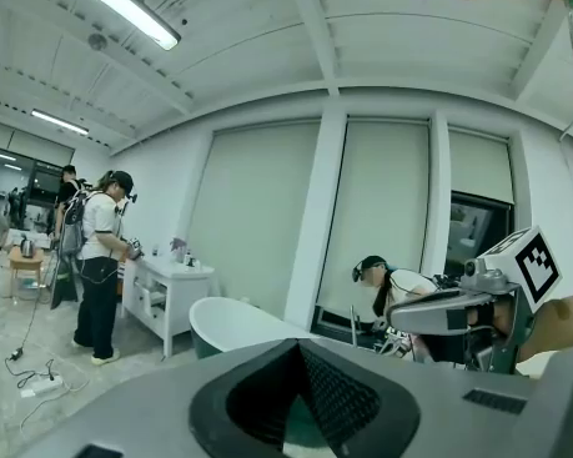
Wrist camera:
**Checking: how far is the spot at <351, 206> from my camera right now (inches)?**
Approximately 63.3 inches.

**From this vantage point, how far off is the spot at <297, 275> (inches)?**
Estimated at 58.7 inches.

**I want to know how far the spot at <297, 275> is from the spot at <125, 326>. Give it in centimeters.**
Best guess: 193.8 centimeters.

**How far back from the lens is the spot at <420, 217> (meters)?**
It's roughly 1.357 meters from the lens.

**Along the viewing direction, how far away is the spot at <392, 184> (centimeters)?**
149.7 centimeters or so.

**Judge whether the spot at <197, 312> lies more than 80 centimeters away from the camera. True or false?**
True

